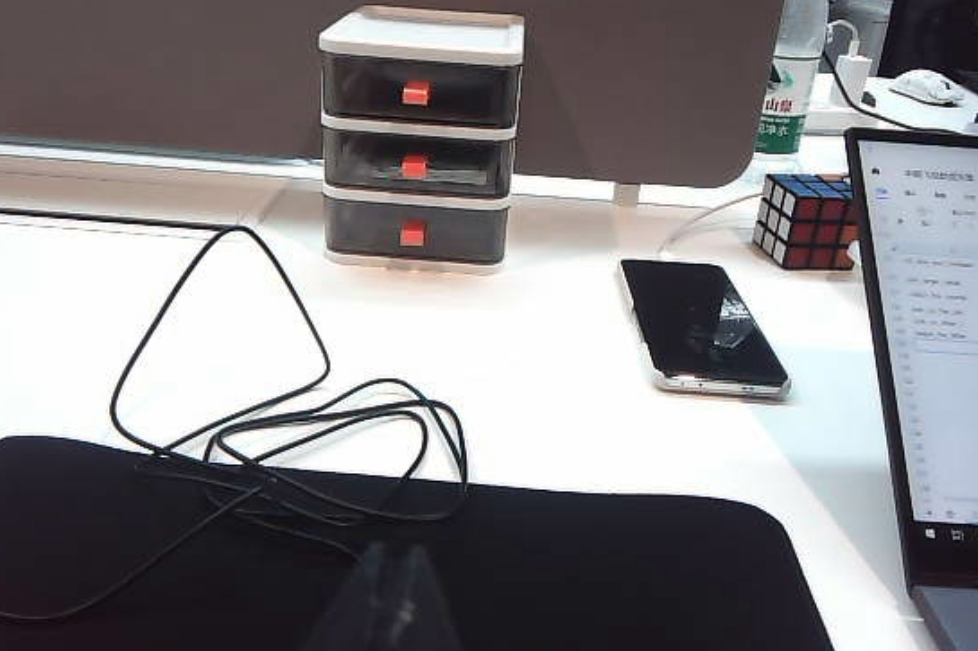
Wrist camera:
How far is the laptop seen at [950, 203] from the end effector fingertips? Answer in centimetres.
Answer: 36.8 centimeters.
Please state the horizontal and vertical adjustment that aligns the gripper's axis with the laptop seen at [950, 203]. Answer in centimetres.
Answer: Right by 22.2 centimeters, down by 9.2 centimeters.
